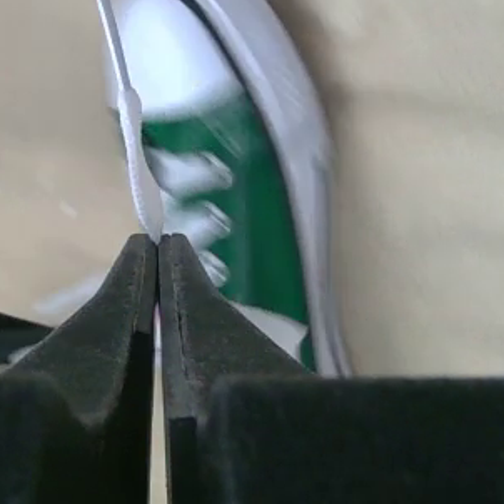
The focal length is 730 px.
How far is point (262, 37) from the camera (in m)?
0.255
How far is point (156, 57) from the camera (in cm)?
26.6
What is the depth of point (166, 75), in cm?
26.4
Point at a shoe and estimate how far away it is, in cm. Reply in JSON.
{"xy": [232, 114], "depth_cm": 25.4}
